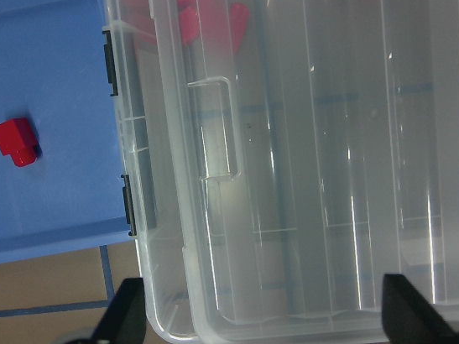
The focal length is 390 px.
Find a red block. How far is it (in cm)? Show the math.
Pixel: (15, 143)
Endpoints: (8, 120), (28, 165)
Apparent span = √((28 − 8)² + (165 − 120)²) = 49 px
Real span ≈ 5.8 cm
Depth = focal length × real span ÷ apparent span = 390 × 5.8 ÷ 49 = 46.2 cm
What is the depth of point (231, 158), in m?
0.48
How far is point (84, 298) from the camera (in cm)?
50.8
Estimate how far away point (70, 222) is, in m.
0.50
